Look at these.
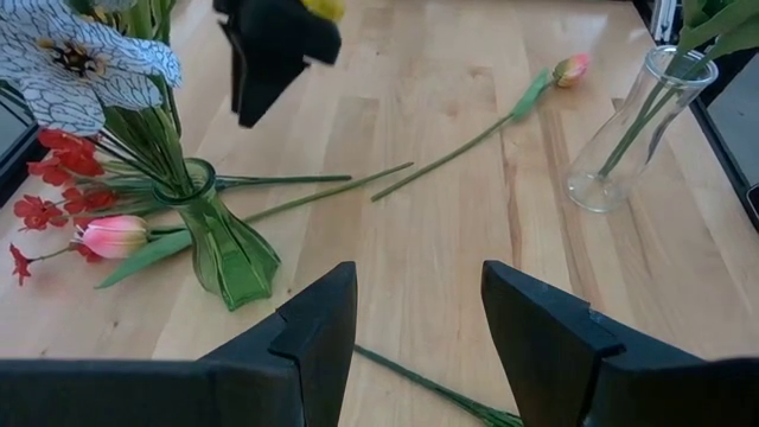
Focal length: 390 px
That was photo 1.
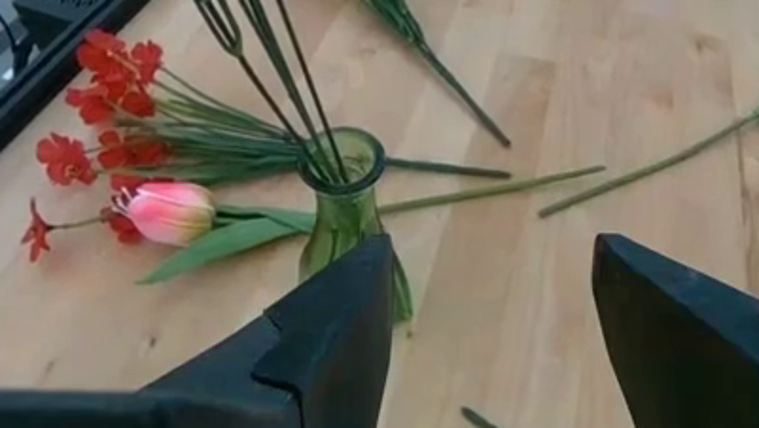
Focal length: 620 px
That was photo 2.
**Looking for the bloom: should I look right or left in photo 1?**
Left.

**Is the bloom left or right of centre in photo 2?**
Left.

